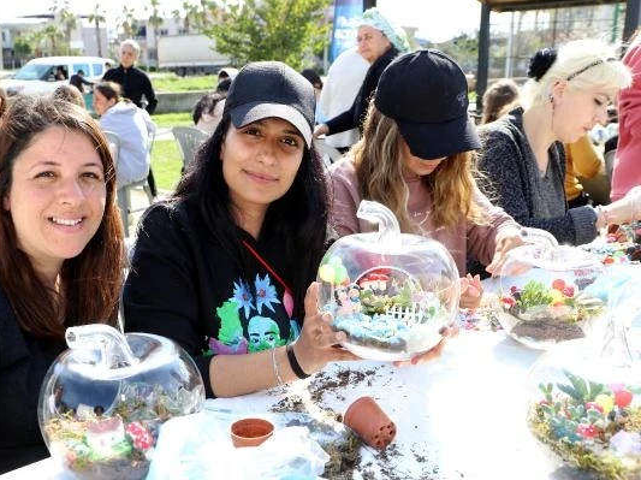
The black baseball cap at (x=428, y=104) and the woman wearing black cap at (x=242, y=243) sit about forty-five centimetres from each other.
Seen from the camera, the woman with blonde hair and cap at (x=423, y=165) lies at a depth of one hundred ninety-nine centimetres.
Checking the woman wearing black cap at (x=242, y=243) against the terracotta flower pot at (x=371, y=422), the farther from the camera turns out to be the woman wearing black cap.
